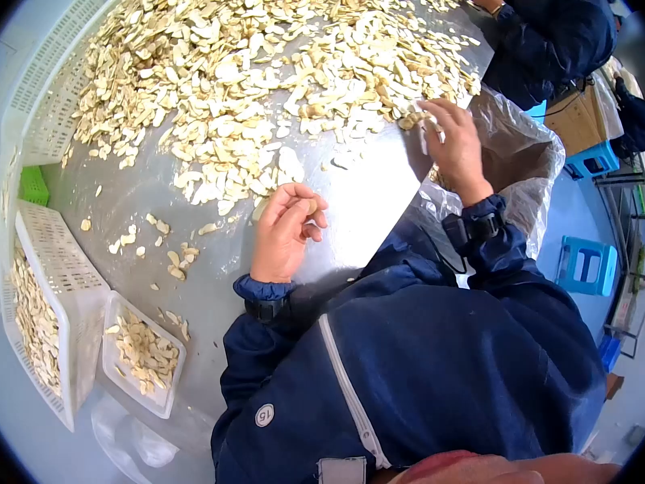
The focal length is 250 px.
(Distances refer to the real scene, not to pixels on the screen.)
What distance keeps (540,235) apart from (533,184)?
0.14 m

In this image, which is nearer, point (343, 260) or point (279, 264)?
point (279, 264)

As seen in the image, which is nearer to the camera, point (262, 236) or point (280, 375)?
point (280, 375)

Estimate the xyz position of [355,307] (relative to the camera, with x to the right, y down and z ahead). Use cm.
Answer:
(3.7, 7.3, 26.8)

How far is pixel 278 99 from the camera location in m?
0.36

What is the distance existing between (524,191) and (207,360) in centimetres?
81.5

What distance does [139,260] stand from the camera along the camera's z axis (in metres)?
0.37

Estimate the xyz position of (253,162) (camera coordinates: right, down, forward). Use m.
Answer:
(-0.107, -0.122, 0.358)

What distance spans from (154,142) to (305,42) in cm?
33.6

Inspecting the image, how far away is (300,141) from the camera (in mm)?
369

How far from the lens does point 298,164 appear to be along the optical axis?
37.1 cm

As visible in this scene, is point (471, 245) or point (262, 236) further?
point (471, 245)

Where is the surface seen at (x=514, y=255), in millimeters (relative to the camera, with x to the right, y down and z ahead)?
(297, 23, 299)

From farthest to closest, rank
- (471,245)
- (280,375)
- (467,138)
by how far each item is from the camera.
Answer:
(471,245)
(467,138)
(280,375)

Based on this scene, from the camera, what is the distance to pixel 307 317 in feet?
1.12

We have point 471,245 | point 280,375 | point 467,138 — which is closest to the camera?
point 280,375

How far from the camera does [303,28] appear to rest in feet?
1.12

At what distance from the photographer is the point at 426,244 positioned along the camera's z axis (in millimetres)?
450

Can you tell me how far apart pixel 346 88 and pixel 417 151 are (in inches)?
6.34

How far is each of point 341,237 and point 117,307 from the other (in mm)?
472

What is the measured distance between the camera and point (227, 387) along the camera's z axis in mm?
315

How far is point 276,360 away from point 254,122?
34.8 centimetres

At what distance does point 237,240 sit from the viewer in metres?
0.38
